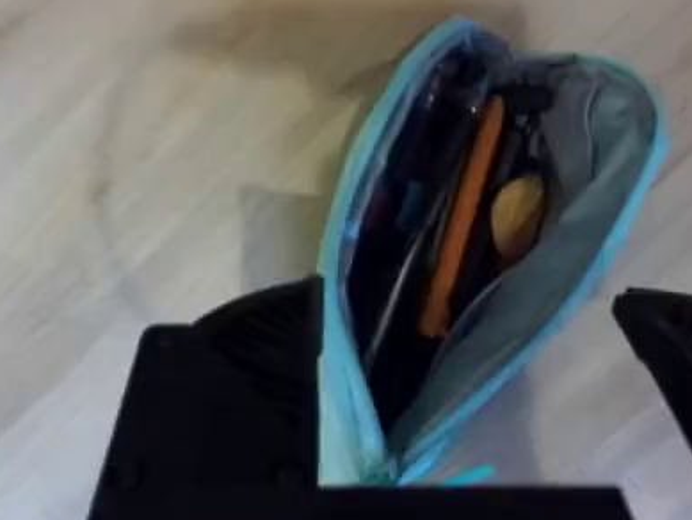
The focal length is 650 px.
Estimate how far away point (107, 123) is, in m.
0.332
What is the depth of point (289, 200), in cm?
33.8
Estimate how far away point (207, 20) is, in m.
0.324
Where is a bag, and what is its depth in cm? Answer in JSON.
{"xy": [602, 123], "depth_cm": 27.2}
